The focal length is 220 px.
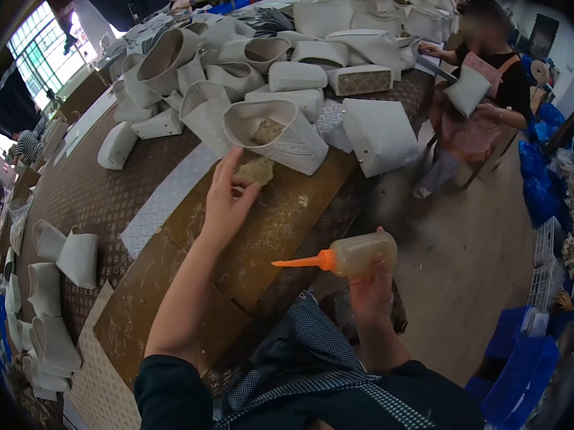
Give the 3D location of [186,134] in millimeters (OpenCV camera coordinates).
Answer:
(-314, -249, 601)

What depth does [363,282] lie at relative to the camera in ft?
1.177

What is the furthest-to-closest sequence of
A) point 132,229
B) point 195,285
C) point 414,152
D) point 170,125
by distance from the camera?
point 170,125 → point 132,229 → point 414,152 → point 195,285

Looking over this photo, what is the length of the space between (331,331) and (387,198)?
897 millimetres

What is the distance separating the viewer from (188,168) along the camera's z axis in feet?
1.746

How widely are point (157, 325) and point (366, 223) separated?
1137 mm

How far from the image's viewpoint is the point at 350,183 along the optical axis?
0.455m

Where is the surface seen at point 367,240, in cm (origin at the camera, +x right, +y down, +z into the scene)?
(11.8, 3.8, 30.8)

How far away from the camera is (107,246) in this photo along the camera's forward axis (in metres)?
0.472

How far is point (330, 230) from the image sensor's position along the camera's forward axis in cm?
43.8

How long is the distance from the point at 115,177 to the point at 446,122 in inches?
55.41

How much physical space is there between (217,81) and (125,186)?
1.393 ft

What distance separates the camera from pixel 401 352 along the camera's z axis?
30.7 centimetres

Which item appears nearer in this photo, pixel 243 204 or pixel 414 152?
pixel 243 204

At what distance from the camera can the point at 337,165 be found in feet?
1.567

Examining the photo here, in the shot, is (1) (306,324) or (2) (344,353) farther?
(1) (306,324)

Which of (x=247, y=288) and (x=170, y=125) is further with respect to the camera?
(x=170, y=125)

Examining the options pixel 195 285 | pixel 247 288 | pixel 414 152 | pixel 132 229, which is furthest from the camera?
pixel 132 229

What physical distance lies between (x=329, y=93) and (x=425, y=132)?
3.653 ft

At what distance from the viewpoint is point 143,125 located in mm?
552

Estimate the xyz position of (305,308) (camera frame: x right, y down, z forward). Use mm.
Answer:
(50, 268, 589)

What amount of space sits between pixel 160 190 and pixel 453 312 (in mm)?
1450

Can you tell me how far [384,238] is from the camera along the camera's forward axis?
0.312 metres
